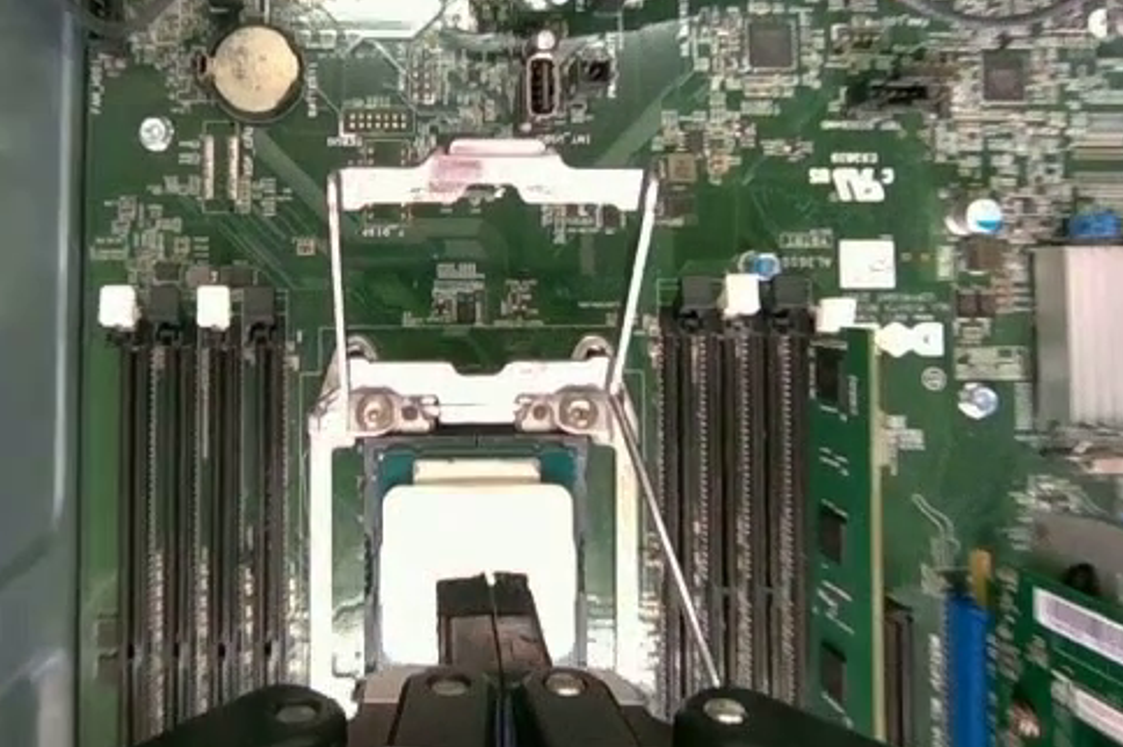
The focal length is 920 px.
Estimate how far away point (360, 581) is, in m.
0.210
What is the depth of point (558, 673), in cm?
11.3
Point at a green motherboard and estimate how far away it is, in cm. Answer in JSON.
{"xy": [435, 216], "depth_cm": 21.6}
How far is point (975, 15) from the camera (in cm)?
20.9
